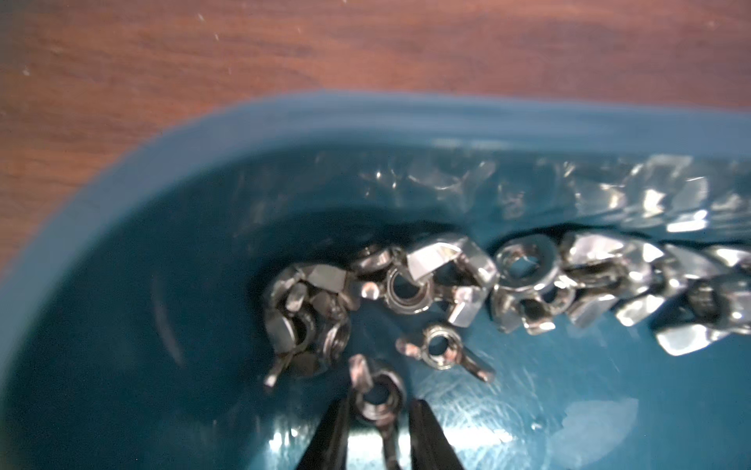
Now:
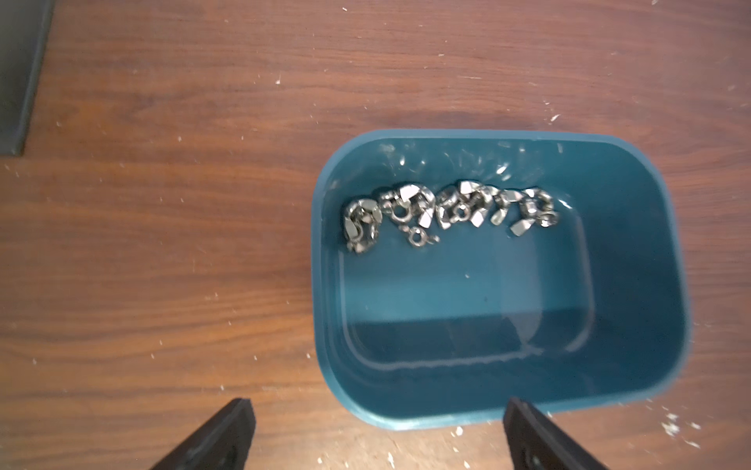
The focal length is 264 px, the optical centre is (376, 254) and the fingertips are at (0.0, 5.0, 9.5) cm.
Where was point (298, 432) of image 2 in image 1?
out of view
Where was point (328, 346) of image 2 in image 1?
out of view
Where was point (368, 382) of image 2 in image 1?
out of view
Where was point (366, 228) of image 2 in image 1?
[317, 328]
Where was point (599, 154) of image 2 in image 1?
out of view
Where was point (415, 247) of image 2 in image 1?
[433, 367]
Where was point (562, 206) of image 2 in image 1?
out of view
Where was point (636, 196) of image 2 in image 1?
out of view
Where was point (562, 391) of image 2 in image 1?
out of view
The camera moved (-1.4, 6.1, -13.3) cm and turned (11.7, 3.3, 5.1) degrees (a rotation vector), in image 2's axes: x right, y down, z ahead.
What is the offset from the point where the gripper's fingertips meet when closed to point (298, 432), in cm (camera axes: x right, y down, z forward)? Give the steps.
Match in image 1: out of view, so can't triangulate
Depth by eye ≈ 19.6 cm
Right of the camera ≈ -5.8 cm
Down from the camera ≈ 12.3 cm
From the fingertips = (right, down, depth) − fingertips = (-5.8, 12.3, 19.6) − (0.0, 5.0, 9.5) = (-5.8, 7.3, 10.1) cm
Between the fingers? no
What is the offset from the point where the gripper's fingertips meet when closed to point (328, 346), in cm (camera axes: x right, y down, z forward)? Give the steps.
Match in image 1: out of view, so can't triangulate
Depth by eye ≈ 15.0 cm
Right of the camera ≈ -2.7 cm
Down from the camera ≈ 4.8 cm
From the fingertips = (right, down, depth) − fingertips = (-2.7, 4.8, 15.0) − (0.0, 5.0, 9.5) = (-2.7, -0.2, 5.5) cm
Between the fingers? no
